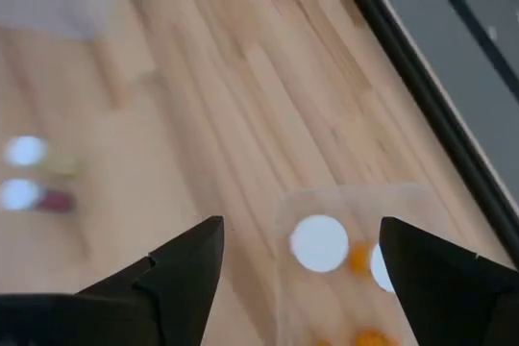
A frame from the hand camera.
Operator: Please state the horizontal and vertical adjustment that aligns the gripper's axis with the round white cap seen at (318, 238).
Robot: 0.025 metres right, then 0.085 metres down
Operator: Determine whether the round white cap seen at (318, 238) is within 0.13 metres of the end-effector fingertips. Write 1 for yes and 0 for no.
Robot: 0
